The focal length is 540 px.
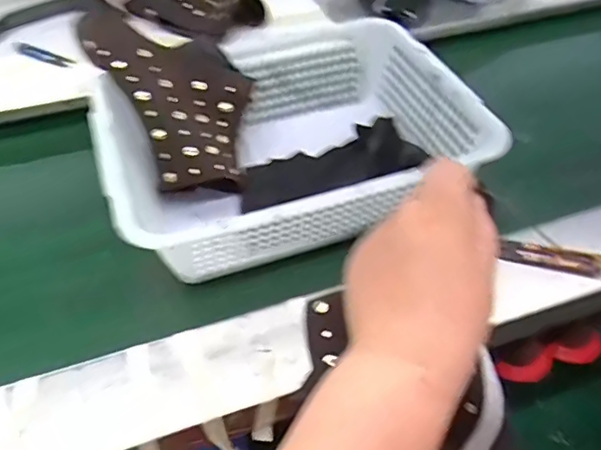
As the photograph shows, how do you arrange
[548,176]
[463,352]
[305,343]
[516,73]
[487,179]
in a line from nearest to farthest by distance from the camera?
1. [463,352]
2. [305,343]
3. [516,73]
4. [548,176]
5. [487,179]

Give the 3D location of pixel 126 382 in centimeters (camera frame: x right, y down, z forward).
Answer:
(-14.6, 13.2, 45.3)

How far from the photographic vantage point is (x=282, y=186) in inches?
25.23

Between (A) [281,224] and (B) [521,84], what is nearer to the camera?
(A) [281,224]

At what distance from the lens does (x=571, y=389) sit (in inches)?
42.85

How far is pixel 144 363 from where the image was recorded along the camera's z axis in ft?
1.53

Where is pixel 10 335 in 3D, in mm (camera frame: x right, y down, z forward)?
(-297, 113, 554)

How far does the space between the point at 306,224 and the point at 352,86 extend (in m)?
0.28

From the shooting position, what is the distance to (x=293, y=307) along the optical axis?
19.53 inches

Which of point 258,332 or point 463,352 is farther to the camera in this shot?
point 258,332

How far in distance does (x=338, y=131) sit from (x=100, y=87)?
0.931 feet

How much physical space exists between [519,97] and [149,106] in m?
0.81

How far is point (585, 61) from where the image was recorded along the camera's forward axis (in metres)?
0.84

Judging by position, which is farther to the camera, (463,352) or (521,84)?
(521,84)

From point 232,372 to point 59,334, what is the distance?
0.22 metres

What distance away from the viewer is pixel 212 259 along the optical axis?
52.2 cm

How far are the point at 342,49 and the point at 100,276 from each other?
41.1 cm

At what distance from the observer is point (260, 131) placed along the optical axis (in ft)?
2.29

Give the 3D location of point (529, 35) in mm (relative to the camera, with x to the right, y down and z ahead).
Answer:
(382, -316, 903)

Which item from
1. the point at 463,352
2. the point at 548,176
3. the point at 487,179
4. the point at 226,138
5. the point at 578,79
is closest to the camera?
the point at 463,352

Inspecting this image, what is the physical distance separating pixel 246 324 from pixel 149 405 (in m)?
0.11

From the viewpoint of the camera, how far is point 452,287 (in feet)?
0.83

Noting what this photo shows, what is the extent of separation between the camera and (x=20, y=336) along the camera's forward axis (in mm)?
555
